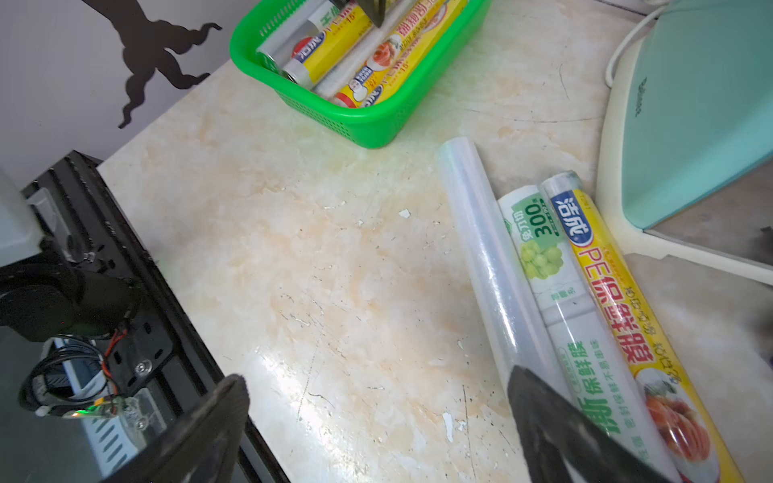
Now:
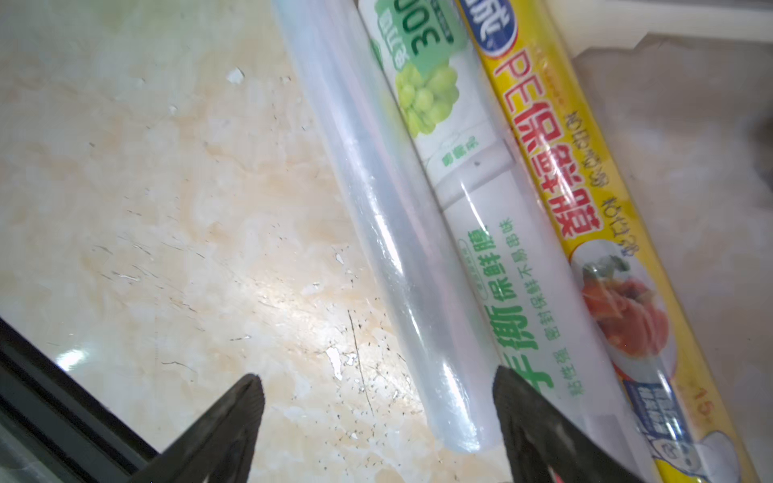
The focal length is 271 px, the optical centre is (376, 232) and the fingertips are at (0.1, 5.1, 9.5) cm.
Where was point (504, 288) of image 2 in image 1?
[594, 385]
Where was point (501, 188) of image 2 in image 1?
[590, 321]
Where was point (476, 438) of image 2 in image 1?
out of view
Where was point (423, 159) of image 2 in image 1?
[535, 292]
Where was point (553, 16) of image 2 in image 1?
[611, 232]
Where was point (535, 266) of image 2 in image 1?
[615, 374]
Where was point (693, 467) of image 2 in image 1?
out of view
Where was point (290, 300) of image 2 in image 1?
[419, 367]
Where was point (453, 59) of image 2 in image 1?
[559, 244]
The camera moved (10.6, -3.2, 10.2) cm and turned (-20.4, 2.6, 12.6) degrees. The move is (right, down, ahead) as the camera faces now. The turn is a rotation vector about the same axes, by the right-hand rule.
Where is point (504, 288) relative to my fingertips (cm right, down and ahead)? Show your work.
Same point in image 1: (594, 385)
Lens distortion: small
Corrected for the turn = (594, 385) rotated by (20.4, -2.6, -12.6) degrees = (571, 231)
Parallax in x = 571 - 504 = 67 px
Pixels from centre = 571 - 376 = 195 px
Depth = (focal length * move right - pixels from centre * move ahead) / parallax = (271 * 10.6 - 195 * 10.2) / 67 = (2872.6 - 1989) / 67 = 883.6 / 67 = 13.2 cm
Right of the camera: about 6.2 cm
Down from the camera: about 2.5 cm
Offset = (right, down, depth) - fingertips = (6.2, 2.5, 13.2) - (0.1, 5.1, 9.5) = (6.1, -2.6, 3.7) cm
Between the fingers? no
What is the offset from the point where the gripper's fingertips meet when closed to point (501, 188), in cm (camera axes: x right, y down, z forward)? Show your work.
Same point in image 1: (590, 321)
Lens distortion: small
Corrected for the turn = (590, 321) rotated by (20.4, -2.6, -12.6) degrees = (570, 177)
Parallax in x = 570 - 501 = 69 px
Pixels from centre = 570 - 376 = 194 px
Depth = (focal length * move right - pixels from centre * move ahead) / parallax = (271 * 10.6 - 194 * 10.2) / 69 = (2872.6 - 1978.8) / 69 = 893.8 / 69 = 13.0 cm
Right of the camera: about 6.0 cm
Down from the camera: about -1.9 cm
Offset = (right, down, depth) - fingertips = (6.0, -1.9, 13.0) - (0.1, 5.1, 9.5) = (5.9, -7.0, 3.5) cm
Between the fingers? no
